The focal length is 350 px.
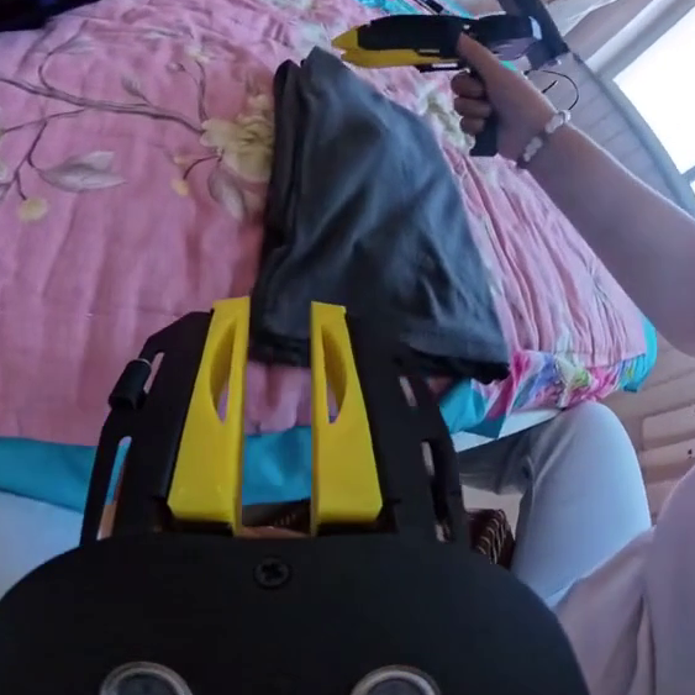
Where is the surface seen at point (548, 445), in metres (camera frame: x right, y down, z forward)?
(0.413, 0.205, 0.648)

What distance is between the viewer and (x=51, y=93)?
0.607 feet

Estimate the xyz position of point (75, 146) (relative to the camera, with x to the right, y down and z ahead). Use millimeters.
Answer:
(-226, -167, 200)

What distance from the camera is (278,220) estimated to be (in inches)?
11.37

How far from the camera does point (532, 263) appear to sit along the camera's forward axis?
0.60 meters

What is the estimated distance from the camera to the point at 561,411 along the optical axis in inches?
27.22

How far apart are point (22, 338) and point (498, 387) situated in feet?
1.67

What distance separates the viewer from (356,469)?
2.90 inches

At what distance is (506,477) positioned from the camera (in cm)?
72.9

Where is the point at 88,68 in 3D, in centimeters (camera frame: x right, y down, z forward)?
(-25.7, -28.2, 21.0)

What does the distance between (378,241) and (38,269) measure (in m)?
0.31

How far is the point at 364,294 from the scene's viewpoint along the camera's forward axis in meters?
0.33

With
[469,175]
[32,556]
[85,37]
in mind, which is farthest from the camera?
[469,175]

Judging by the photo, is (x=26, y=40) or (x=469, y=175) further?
(x=469, y=175)

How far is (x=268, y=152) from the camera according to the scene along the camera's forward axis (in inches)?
12.42

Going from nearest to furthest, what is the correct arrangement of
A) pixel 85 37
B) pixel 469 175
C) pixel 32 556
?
pixel 32 556 → pixel 85 37 → pixel 469 175

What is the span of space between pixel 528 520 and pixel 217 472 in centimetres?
63.7

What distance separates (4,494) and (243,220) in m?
0.31

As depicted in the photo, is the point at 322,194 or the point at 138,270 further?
the point at 322,194

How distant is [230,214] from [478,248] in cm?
37.7

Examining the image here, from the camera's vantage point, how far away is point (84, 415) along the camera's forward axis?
0.20 m

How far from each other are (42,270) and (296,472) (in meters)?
0.26

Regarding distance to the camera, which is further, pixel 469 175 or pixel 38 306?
pixel 469 175
